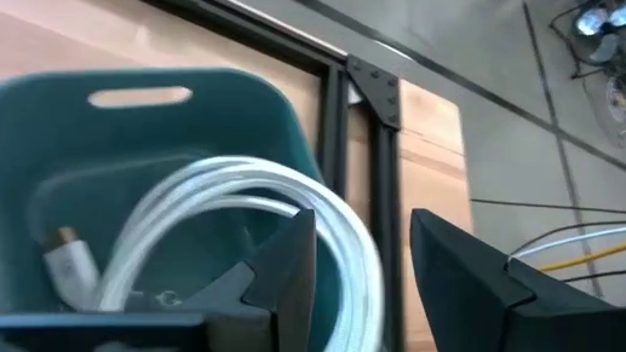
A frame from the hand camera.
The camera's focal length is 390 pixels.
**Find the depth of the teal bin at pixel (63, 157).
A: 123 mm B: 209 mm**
B

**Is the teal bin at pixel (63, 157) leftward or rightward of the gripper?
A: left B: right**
A

